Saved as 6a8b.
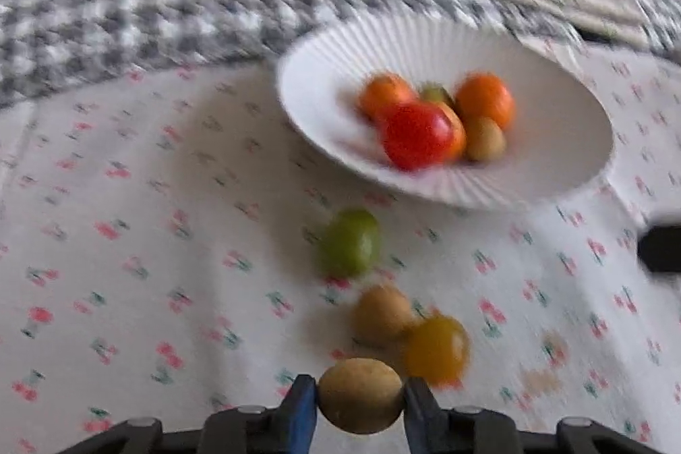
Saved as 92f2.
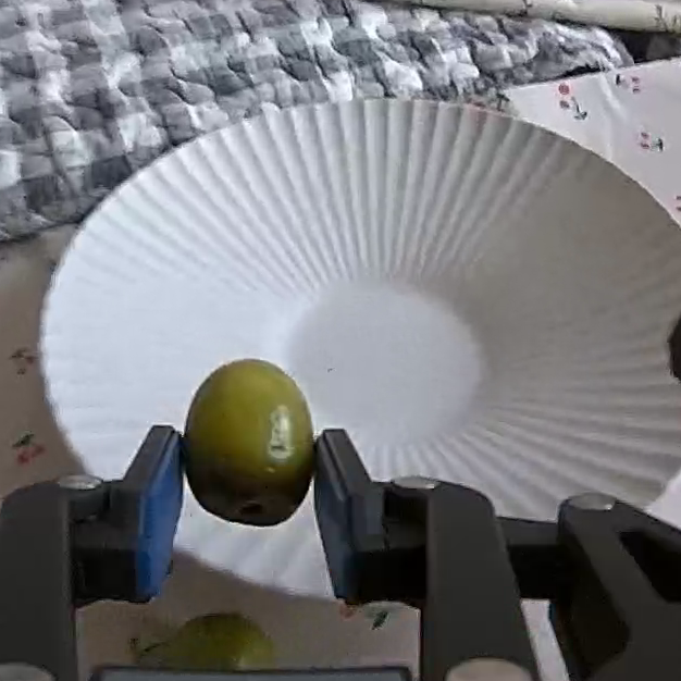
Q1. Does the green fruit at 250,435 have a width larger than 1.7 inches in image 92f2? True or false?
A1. false

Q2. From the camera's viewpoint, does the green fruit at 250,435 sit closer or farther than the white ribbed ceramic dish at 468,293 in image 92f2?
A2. closer

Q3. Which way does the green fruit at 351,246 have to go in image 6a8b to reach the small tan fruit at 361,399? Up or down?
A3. down

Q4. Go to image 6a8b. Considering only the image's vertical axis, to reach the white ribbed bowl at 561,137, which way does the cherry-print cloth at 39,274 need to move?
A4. up

